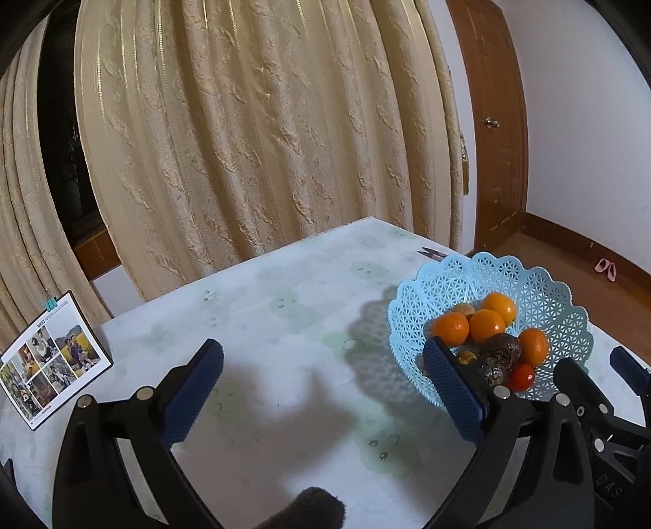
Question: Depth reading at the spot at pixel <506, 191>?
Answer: Around 142.5cm

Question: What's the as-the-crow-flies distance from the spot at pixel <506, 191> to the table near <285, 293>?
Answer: Around 186.6cm

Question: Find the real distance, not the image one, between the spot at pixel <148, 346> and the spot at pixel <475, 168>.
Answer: Around 156.4cm

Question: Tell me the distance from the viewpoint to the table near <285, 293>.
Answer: Around 37.5cm

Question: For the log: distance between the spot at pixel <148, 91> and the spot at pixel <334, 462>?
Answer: Around 68.1cm

